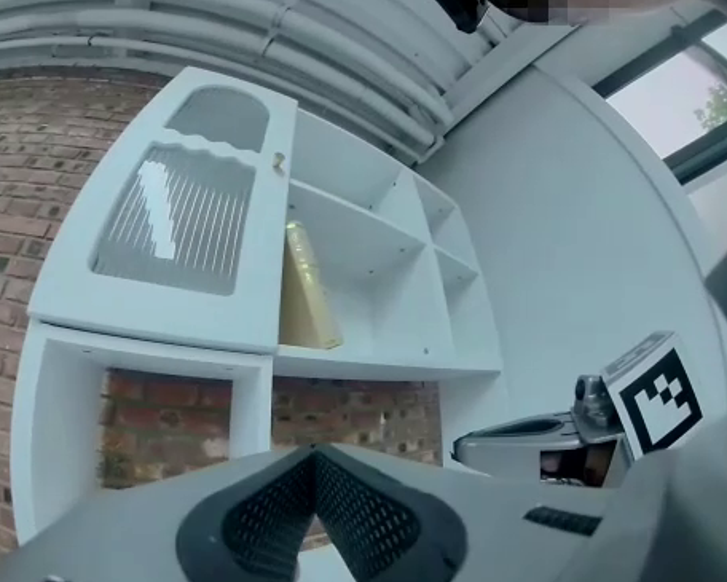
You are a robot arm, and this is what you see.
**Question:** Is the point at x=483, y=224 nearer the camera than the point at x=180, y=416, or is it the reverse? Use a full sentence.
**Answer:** Of the point at x=483, y=224 and the point at x=180, y=416, the one in front from the camera's view is the point at x=180, y=416.

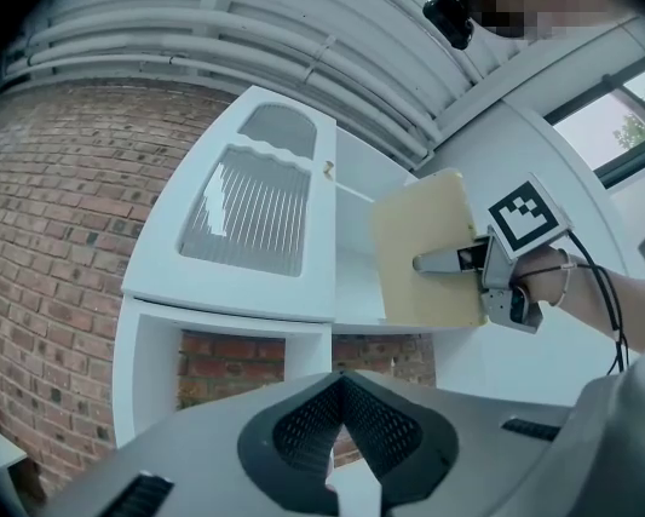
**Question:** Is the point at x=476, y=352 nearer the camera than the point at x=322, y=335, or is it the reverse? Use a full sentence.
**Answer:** Of the point at x=476, y=352 and the point at x=322, y=335, the one in front from the camera's view is the point at x=322, y=335.

